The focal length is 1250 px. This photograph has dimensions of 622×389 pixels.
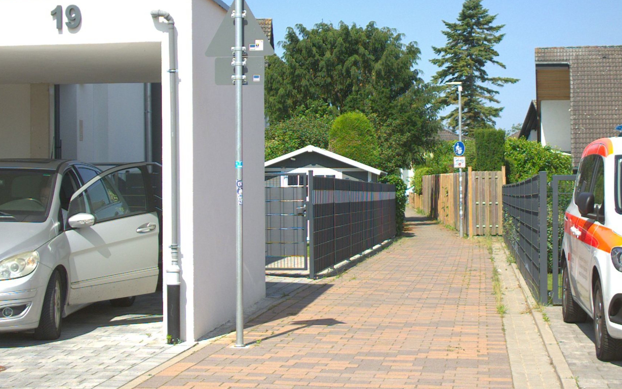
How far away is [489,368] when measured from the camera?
31.2ft

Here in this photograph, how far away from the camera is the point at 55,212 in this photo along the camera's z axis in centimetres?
1124

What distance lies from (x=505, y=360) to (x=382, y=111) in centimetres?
3261

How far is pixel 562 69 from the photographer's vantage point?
62567 mm

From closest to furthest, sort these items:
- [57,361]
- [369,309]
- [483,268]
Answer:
[57,361] → [369,309] → [483,268]

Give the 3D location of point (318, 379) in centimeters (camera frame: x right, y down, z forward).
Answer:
(6, 130, 887)

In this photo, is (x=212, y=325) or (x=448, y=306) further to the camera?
(x=448, y=306)

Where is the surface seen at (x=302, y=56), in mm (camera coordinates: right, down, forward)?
(-311, -4952, 45289)

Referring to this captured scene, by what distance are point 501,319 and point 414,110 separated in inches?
1157

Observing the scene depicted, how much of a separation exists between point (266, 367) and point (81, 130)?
26.7 ft

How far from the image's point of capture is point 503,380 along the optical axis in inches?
349

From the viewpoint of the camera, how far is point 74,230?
1189 centimetres

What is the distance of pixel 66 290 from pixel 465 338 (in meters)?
3.60

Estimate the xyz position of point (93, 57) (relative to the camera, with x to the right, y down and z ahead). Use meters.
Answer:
(-2.02, -1.27, 11.61)

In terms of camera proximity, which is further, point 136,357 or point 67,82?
point 67,82

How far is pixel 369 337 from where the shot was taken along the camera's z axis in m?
11.3

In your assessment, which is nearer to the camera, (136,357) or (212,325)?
(136,357)

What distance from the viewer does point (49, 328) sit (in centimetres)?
1047

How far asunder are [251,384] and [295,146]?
1189 inches

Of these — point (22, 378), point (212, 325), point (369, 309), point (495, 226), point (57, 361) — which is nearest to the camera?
point (22, 378)

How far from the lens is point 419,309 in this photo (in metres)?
14.0

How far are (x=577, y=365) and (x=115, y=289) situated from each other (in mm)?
4385

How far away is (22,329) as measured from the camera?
1013 cm
